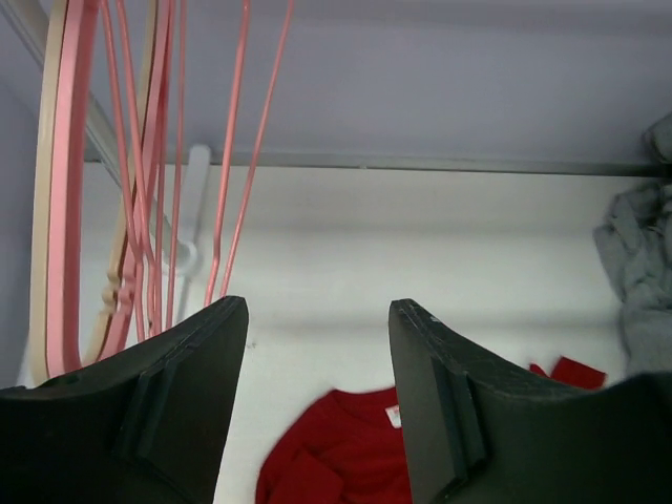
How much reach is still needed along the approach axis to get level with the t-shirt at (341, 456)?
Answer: 0.049 m
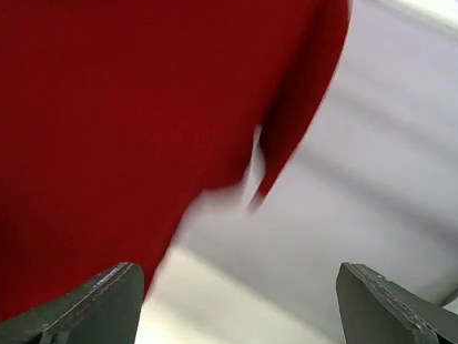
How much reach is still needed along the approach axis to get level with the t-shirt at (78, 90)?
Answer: 0.174 m
